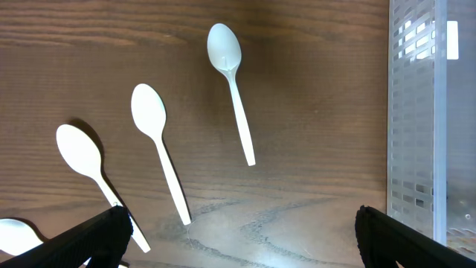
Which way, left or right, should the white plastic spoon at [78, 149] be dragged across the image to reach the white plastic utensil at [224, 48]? right
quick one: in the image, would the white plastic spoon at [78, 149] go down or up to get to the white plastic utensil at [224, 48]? up
